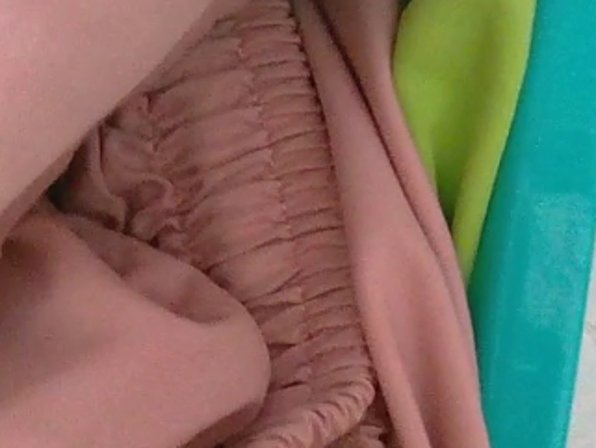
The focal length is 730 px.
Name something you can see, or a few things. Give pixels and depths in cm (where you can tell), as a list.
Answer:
- teal mesh basket (557, 229)
- shorts (21, 118): 7.1 cm

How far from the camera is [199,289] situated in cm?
10.2

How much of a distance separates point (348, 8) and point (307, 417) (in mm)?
62

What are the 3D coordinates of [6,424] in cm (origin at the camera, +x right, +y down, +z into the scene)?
(-3.4, 2.3, 8.0)

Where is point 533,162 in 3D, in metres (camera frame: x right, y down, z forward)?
(0.032, -0.008, 0.102)

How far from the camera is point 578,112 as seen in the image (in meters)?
0.10

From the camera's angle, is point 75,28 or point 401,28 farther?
point 401,28

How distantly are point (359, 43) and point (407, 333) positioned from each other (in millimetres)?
44

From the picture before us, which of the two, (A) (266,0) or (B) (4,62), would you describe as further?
(A) (266,0)

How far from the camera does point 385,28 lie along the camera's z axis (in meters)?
0.11

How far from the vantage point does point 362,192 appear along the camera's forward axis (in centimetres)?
10.7

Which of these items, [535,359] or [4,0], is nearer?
[4,0]

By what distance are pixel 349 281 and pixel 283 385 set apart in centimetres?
1.8

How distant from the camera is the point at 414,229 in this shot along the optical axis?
0.10 m

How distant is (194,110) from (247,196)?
0.02 metres

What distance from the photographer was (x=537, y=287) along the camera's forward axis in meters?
0.10

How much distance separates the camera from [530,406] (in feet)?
0.33

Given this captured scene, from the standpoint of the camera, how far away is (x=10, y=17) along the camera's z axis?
2.74 inches
